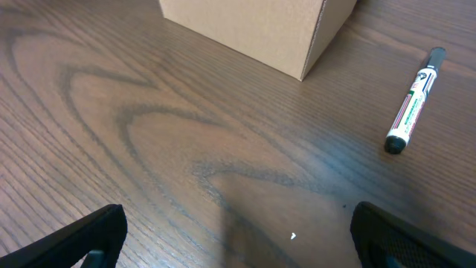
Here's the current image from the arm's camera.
### What is the forward (approach-axis) distance from the jaw tips to the marker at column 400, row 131 in mm? Leave out the unit.
105

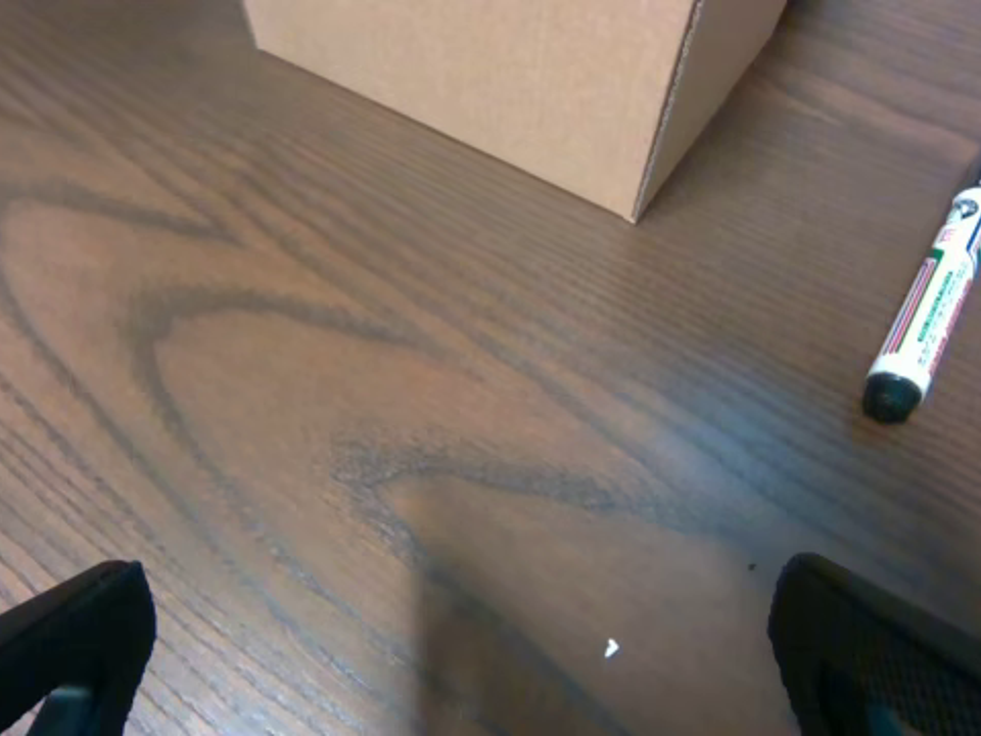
### What is the forward (approach-axis) distance from the jaw tips to the marker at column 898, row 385 in mm? Leave out the unit.
101

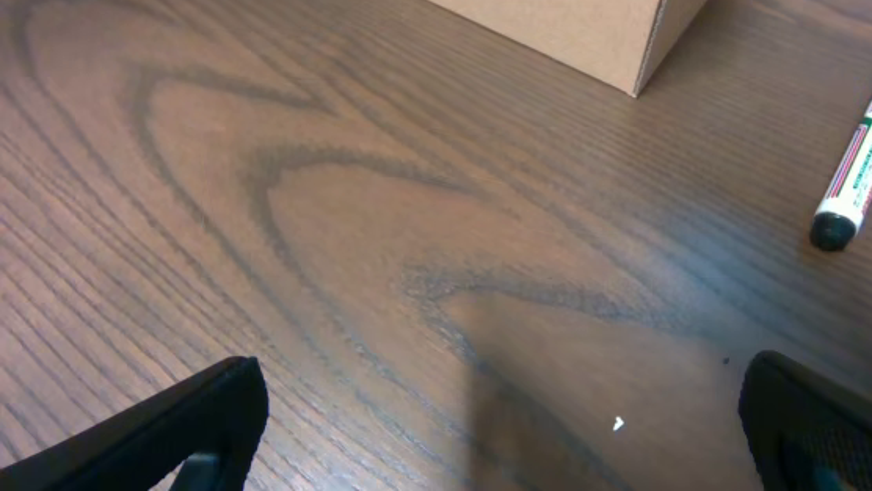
### What is the forward (approach-axis) distance from the jaw tips to the marker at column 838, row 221 in mm? Leave out the unit.
101

